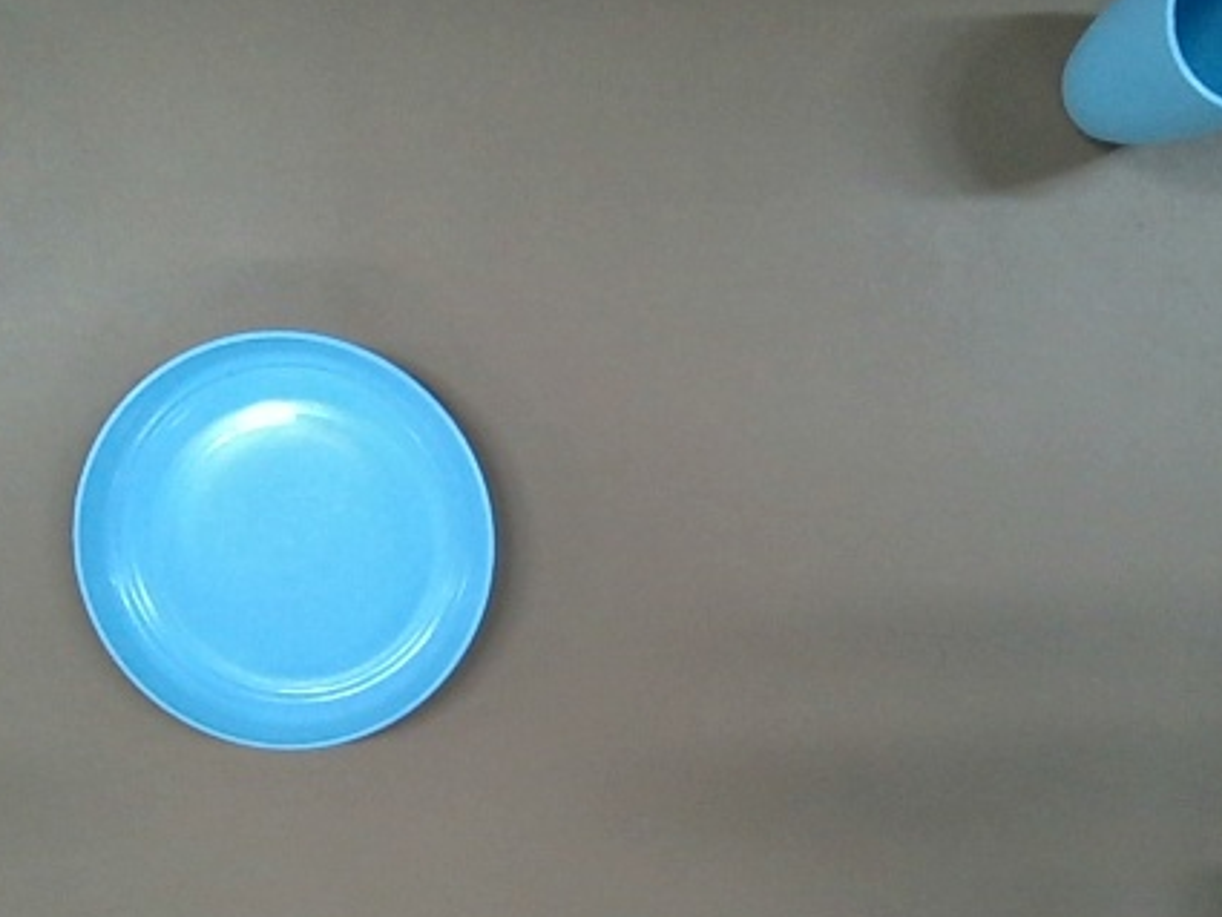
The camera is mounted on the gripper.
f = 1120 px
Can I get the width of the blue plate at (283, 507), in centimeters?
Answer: 19.8 centimeters
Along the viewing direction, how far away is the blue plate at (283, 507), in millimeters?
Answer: 535 millimeters
